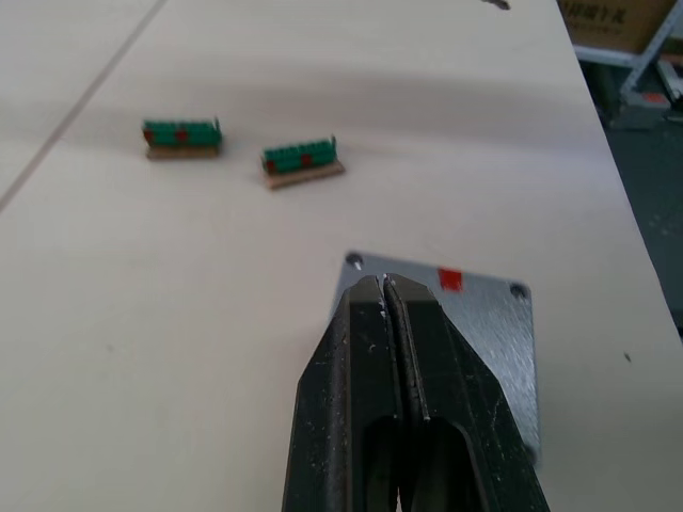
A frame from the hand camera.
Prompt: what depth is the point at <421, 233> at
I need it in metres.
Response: 0.25 m

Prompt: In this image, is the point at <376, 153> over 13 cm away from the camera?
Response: yes

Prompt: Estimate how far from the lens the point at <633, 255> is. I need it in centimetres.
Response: 25 cm

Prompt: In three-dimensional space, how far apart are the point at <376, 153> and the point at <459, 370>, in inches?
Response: 9 in

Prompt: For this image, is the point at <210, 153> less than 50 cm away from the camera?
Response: yes

